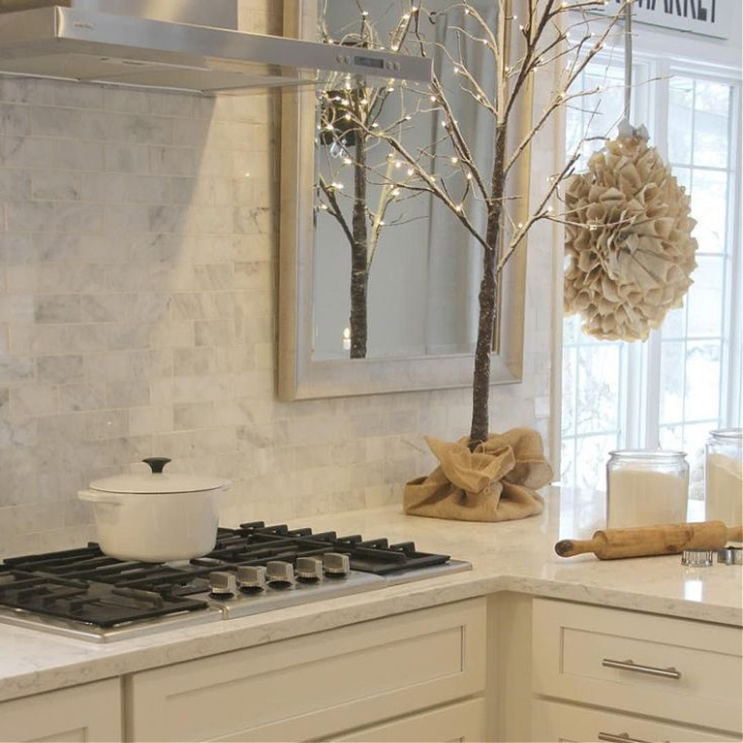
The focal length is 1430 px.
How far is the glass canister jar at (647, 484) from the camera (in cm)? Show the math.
Opposite edges: (606, 489), (688, 489)
Real span parallel to the image plane ≈ 15.3 cm
Apparent span = 688 - 606 = 82 px
Distance from the camera = focal length × real span / apparent span = 1430 × 15.3 / 82 = 266.8 cm
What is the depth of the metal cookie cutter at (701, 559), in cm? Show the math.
Opposite edges: (681, 558), (715, 558)
Real span parallel to the image plane ≈ 6.0 cm
Apparent span = 715 - 681 = 34 px
Distance from the camera = focal length × real span / apparent span = 1430 × 6.0 / 34 = 252.4 cm
